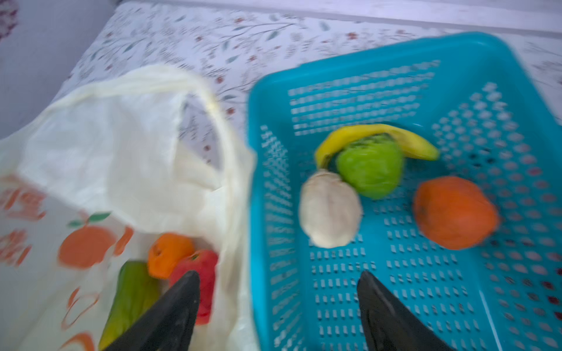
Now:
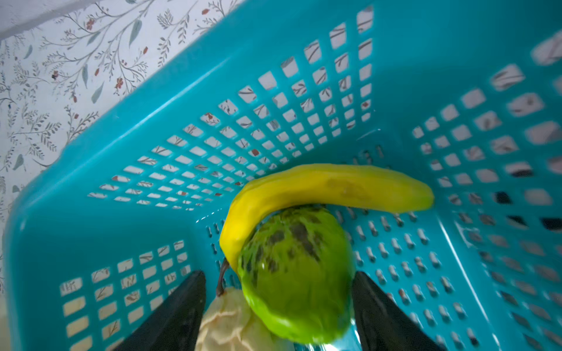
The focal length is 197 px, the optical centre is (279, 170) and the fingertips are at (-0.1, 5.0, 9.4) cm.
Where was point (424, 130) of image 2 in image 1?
[438, 124]
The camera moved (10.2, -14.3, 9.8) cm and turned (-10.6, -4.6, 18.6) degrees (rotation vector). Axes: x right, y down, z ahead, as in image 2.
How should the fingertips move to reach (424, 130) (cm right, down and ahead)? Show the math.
Match in image 1: (438, 124)
Lens distortion: small
Corrected for the turn = (438, 124) rotated by (10.6, 4.6, -18.6) degrees = (449, 18)
Shift in y = 18 - 130 = -112 px
Pixels from centre = 18 - 170 = -152 px
Depth = (focal length · move down - pixels from centre · move ahead) / shift = (197 · (-14.3) - (-152) · 9.8) / (-112) = (-2817.1 - (-1489.6)) / (-112) = -1327.5 / (-112) = 11.9 cm
Right of the camera = (x - centre x) · depth / focal length = (424 - 279) · 11.9 / 197 = 8.8 cm
Down from the camera = (y - centre y) · depth / focal length = (130 - 170) · 11.9 / 197 = -2.4 cm
From the fingertips = (right, down, depth) - fingertips = (8.8, -2.4, 11.9) - (-0.1, 5.0, 9.4) = (8.9, -7.4, 2.5) cm
Between the fingers? no
